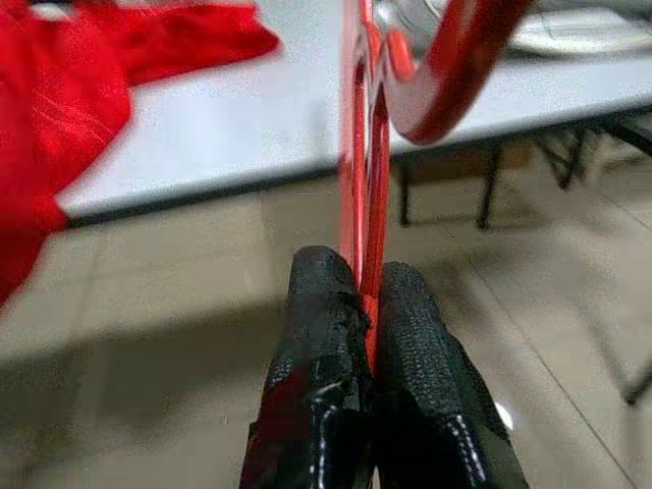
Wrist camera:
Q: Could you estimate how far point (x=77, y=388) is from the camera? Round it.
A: Point (x=77, y=388) sits about 96 centimeters away.
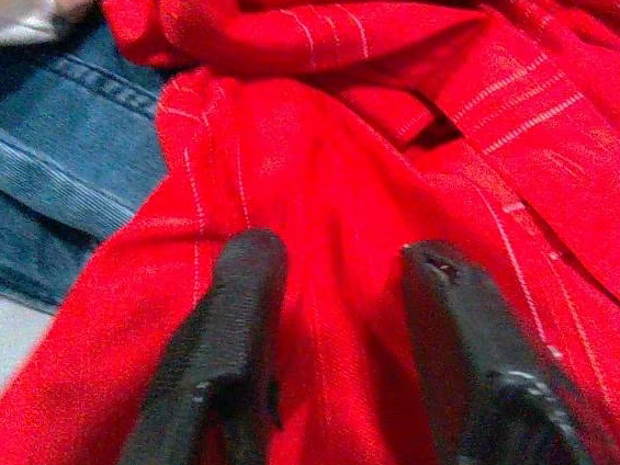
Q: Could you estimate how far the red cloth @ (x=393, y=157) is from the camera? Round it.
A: The red cloth @ (x=393, y=157) sits about 12 centimeters away.
